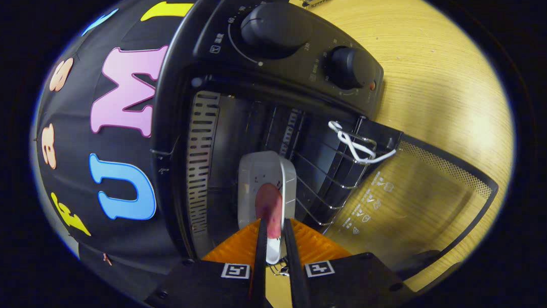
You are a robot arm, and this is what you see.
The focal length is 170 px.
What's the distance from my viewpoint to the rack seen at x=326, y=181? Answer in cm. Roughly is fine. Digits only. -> 17
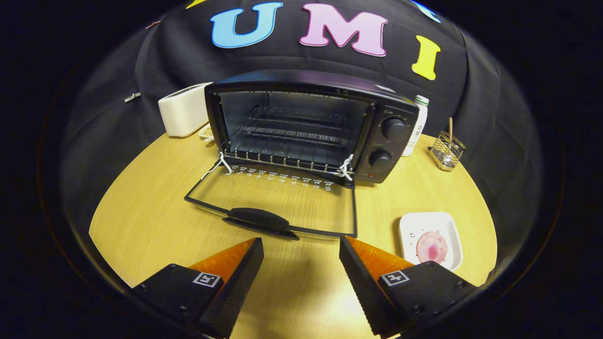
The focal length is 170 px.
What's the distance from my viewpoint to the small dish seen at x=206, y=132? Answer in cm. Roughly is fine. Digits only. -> 42
